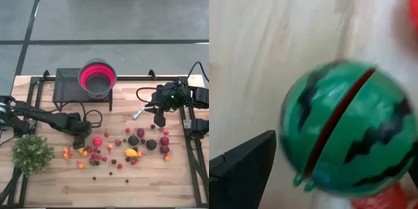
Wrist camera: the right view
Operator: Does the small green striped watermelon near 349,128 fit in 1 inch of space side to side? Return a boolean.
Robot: False
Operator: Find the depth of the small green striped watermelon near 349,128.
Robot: Approximately 2.7 inches
